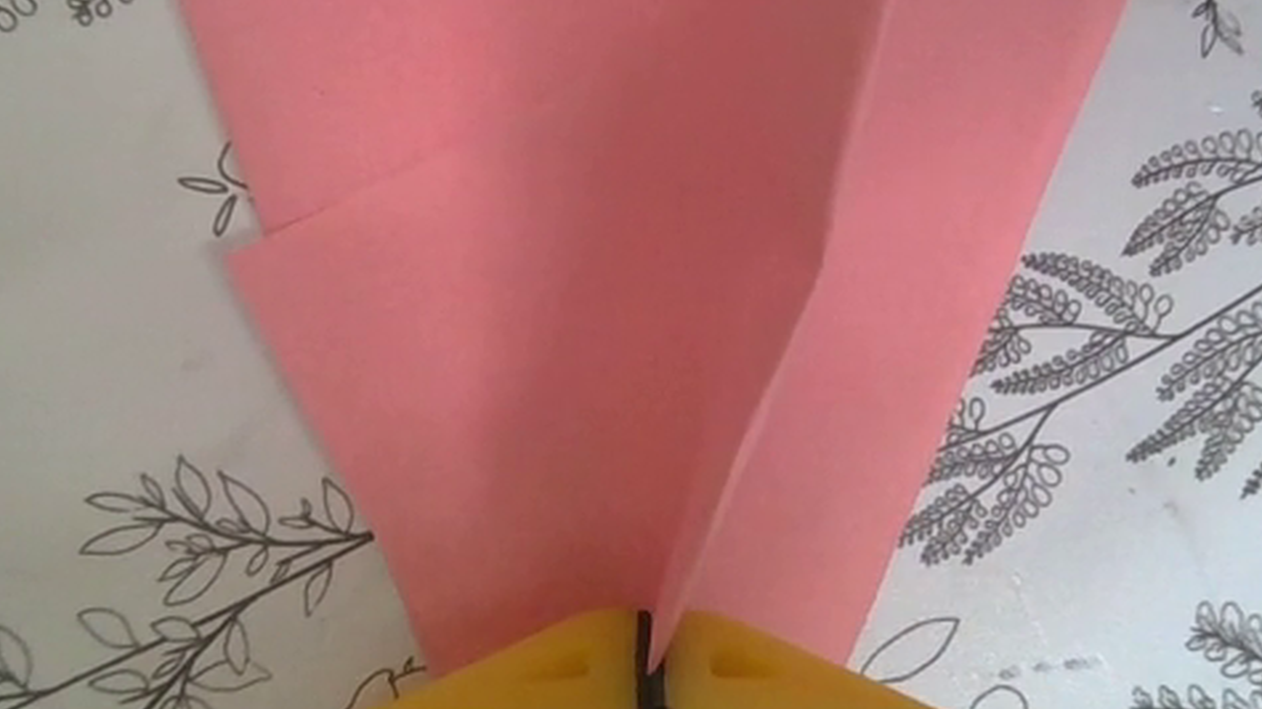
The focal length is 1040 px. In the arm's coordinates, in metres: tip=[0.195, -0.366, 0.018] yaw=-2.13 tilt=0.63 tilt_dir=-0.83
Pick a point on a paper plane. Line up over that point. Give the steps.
Paper plane: pixel (572, 123)
Spot straight below the gripper: (642, 653)
Gap right in the picture: about -0.007 m
Gap up in the picture: about 0.050 m
Picture right, in the arm's axes = (cos(yaw), sin(yaw)) = (cos(-2.13), sin(-2.13)) = (-0.531, -0.848)
Picture up, in the arm's axes = (-sin(yaw), cos(yaw)) = (0.848, -0.531)
Move = gap right * picture right + gap up * picture up = -0.007 * (-0.531, -0.848) + 0.050 * (0.848, -0.531) = (0.046, -0.021) m
Target = tip + move = (0.195, -0.366) + (0.046, -0.021) = (0.241, -0.387) m
Distance to move = sqrt(0.046^2 + (-0.021)^2) = 0.051 m
Already lined up (within 0.02 m)? 0.051 >= 0.02, so no
